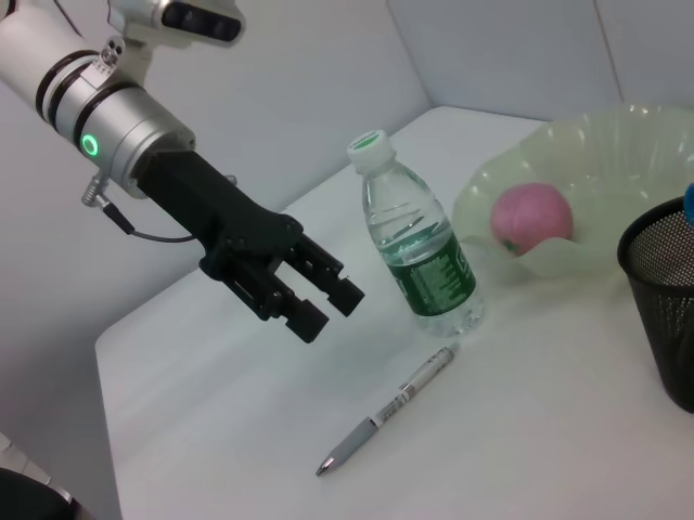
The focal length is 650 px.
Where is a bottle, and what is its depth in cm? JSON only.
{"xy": [418, 248], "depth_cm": 50.2}
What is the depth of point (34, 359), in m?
0.89
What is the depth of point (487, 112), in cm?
89.5
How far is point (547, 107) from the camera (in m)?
0.77
